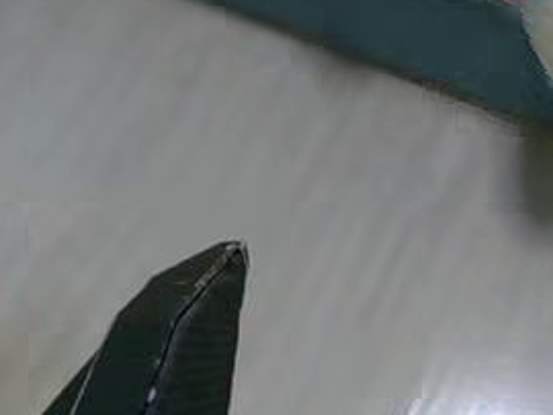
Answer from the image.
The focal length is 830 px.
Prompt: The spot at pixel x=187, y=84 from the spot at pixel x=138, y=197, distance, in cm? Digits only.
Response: 13.6

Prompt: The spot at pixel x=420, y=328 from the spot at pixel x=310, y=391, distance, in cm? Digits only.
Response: 11.5

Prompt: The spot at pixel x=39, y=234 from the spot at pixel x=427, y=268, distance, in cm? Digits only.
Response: 41.0

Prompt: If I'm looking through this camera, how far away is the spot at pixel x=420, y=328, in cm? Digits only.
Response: 76.9

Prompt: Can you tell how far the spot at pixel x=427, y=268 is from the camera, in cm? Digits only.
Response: 78.9

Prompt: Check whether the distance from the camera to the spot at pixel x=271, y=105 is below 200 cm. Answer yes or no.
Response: yes

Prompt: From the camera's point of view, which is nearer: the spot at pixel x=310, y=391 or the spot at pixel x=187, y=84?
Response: spot at pixel x=310, y=391

